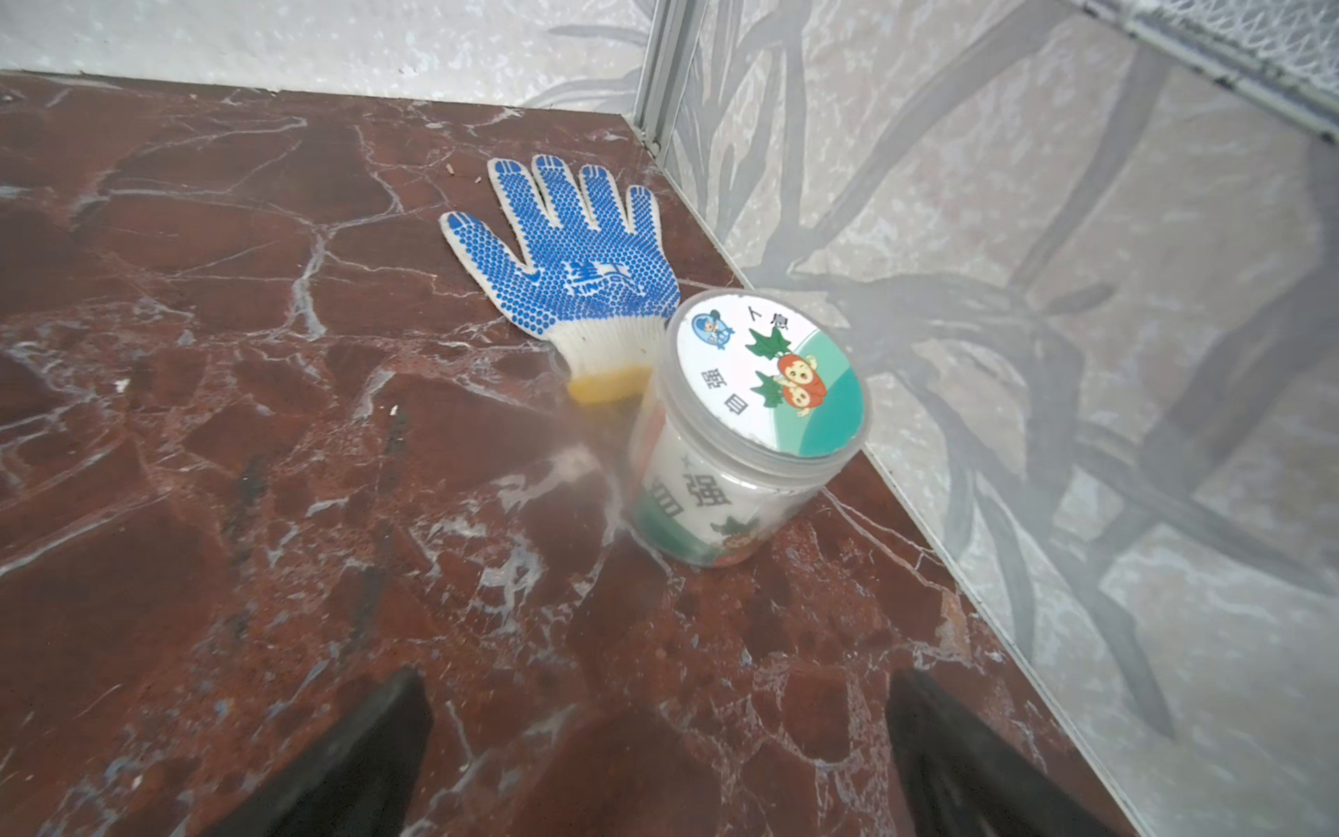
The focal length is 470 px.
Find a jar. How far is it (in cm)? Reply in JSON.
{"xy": [750, 425], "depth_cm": 15.8}
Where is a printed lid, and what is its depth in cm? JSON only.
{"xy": [769, 373], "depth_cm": 17.5}
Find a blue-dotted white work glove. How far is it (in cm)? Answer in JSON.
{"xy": [588, 291], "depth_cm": 29.7}
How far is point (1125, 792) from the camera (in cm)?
26.3
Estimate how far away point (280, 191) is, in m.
0.277
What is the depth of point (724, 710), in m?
0.190
